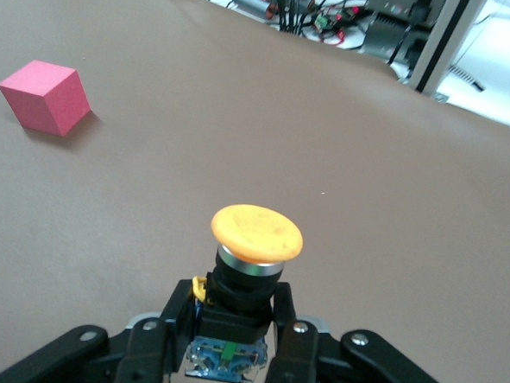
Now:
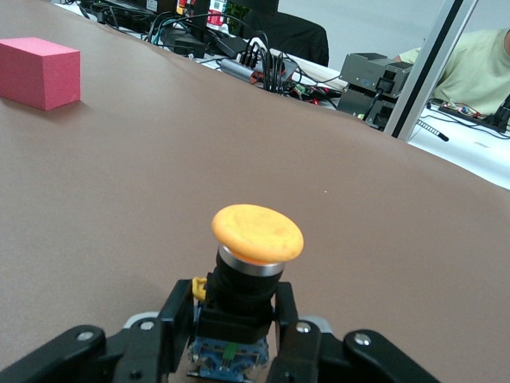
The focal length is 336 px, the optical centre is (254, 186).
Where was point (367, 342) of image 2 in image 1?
on the gripper
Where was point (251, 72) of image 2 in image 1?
[267, 5]
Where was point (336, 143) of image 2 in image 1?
[349, 109]
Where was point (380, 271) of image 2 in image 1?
[354, 294]
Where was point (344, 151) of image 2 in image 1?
[356, 122]
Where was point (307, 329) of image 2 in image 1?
on the gripper
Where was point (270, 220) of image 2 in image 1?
moved
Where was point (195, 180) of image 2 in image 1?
[194, 204]
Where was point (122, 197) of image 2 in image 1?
[131, 240]
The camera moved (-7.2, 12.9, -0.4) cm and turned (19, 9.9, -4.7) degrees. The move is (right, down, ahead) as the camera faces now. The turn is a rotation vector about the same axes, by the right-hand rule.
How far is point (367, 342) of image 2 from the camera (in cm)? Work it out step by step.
Same point in image 1: it moves with the camera, so can't triangulate
Depth ≈ 10.6 cm
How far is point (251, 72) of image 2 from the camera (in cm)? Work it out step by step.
Same point in image 1: (267, 5)
Lens distortion: small
With the camera's turn undone = (267, 5) rotated by (-19, -9.9, 4.7) degrees = (219, 130)
Parallax in y = 130 − 72 = 58 px
Pixels from centre = 130 − 186 = -56 px
Depth = (focal length × move down − pixels from centre × move ahead) / parallax = (336 × 12.9 − (-56) × (-0.4)) / 58 = (4334.4 − 22.4) / 58 = 4312 / 58 = 74.3 cm
